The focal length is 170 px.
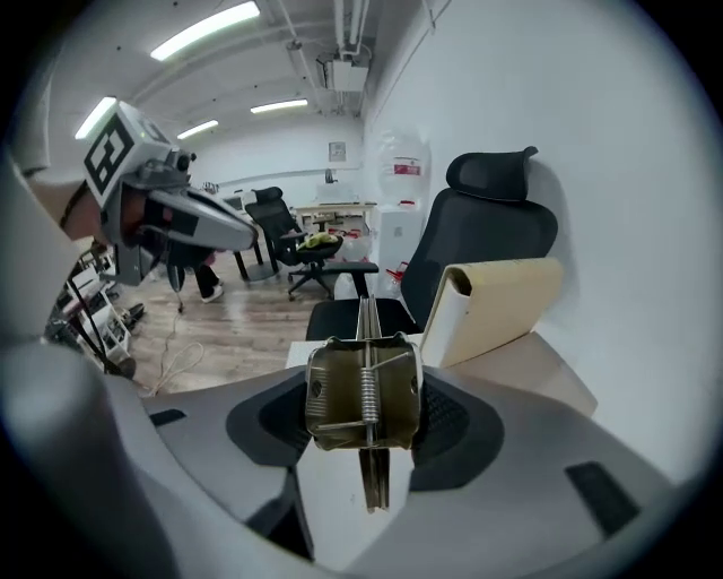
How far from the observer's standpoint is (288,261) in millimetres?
1591

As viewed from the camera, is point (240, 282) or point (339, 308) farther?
point (240, 282)

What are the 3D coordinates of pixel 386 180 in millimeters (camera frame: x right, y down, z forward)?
(153, -686, 1037)

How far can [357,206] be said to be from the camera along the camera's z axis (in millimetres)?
2097

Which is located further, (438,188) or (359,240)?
(359,240)

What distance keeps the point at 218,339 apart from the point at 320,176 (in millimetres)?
4695

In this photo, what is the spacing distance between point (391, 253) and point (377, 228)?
0.661 ft

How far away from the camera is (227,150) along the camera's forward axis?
3.338 metres

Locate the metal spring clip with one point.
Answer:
[364, 395]

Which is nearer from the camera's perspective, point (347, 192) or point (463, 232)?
point (463, 232)

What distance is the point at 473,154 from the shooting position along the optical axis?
45.0cm

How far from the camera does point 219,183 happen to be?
3775 mm

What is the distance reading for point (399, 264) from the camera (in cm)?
124.1

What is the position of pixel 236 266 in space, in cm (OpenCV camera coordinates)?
(-214.5, -28.2, 248.7)

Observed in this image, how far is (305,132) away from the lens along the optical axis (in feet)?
11.772

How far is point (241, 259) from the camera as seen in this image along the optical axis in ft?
6.892

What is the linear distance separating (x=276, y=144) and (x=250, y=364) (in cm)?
530.4

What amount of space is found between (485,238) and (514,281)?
0.352 metres
